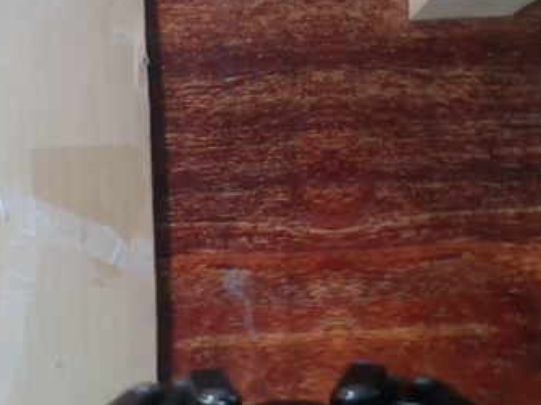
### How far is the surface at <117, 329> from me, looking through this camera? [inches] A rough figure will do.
17 inches

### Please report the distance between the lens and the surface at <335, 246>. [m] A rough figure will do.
0.42 meters

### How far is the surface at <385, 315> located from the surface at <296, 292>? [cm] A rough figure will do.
5 centimeters

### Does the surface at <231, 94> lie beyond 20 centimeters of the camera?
yes

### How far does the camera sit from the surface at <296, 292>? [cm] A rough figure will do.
42 centimeters

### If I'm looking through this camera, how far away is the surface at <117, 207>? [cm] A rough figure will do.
41 centimeters

